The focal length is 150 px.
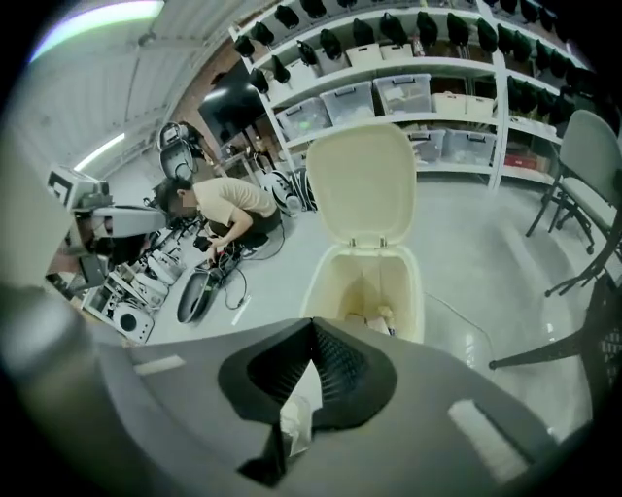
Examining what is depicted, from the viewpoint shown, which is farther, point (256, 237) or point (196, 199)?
point (256, 237)

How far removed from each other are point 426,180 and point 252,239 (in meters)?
1.616

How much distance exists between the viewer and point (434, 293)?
1.766ft

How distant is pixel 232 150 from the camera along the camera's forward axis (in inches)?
80.41

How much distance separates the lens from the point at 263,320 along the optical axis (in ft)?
2.503

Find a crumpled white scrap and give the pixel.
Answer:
(296,414)

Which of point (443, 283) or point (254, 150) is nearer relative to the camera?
point (443, 283)

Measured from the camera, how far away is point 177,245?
229.9 centimetres

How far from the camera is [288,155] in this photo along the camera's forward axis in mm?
1352

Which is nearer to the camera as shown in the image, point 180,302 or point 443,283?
point 443,283

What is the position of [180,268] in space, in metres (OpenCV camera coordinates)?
(-1.654, 0.273, 1.454)

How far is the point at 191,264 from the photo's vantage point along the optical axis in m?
1.560

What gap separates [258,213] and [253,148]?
136.0 cm

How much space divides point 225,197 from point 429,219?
131.0 cm

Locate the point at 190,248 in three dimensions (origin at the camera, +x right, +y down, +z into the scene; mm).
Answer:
(-2012, 24, 1993)

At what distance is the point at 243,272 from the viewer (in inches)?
42.66

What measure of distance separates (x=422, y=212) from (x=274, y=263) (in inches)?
43.48

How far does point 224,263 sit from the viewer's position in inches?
44.18
